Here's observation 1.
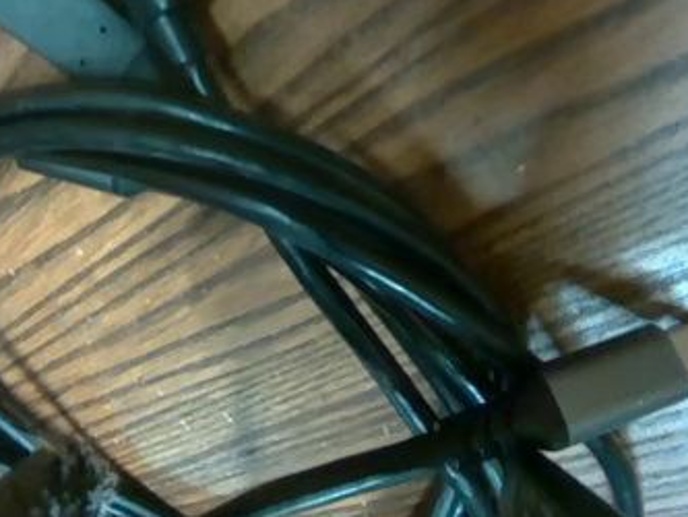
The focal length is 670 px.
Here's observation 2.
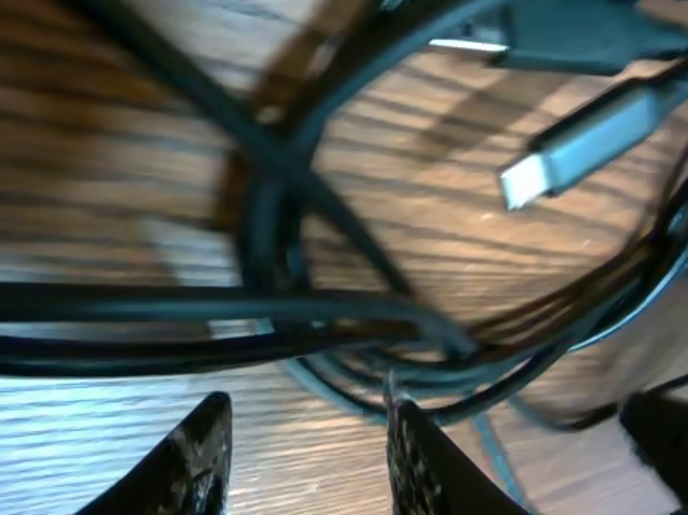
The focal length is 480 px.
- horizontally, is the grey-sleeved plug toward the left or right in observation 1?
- Right.
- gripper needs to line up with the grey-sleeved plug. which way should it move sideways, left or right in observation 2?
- Right.
